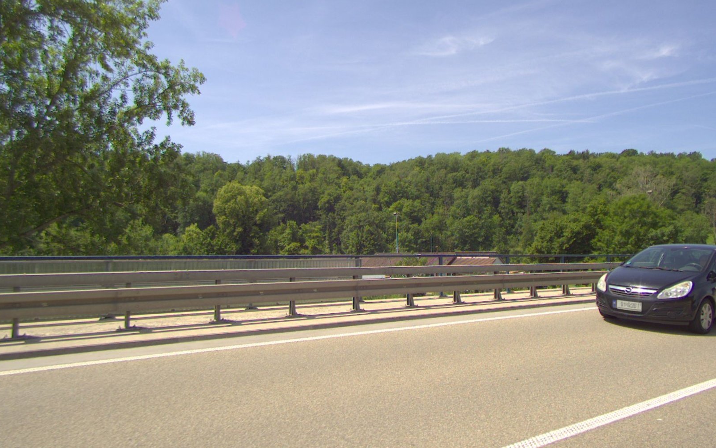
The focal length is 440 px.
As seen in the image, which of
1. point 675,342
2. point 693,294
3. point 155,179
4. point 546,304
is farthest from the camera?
point 155,179

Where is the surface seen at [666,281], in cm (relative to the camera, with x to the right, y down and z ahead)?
(527, 95, 768)

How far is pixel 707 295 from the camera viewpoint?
796cm

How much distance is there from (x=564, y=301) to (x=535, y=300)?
0.61 metres

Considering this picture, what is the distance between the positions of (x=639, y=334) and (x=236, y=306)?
21.7ft

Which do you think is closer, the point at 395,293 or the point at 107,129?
the point at 395,293

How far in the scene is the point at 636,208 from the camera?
49.9 metres

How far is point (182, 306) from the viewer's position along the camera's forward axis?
771 cm

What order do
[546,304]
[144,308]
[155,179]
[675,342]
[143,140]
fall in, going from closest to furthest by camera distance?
[675,342] < [144,308] < [546,304] < [155,179] < [143,140]

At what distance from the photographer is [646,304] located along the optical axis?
7.72 m

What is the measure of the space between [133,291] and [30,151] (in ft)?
49.4

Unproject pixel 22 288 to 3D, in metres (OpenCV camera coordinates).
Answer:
(-4.29, 0.79, 5.42)

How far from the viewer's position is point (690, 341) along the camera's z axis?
21.3 ft

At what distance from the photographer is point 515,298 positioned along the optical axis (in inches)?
388

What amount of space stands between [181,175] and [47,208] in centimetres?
663

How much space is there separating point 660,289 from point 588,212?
73355mm

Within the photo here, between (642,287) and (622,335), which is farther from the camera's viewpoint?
(642,287)

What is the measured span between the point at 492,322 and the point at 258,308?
157 inches

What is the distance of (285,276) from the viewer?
8769 millimetres

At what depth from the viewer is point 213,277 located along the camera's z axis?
702cm

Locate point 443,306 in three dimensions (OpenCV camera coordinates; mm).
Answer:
(1672, 1568, 8630)

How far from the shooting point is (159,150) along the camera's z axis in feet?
58.9

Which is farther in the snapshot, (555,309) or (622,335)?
(555,309)
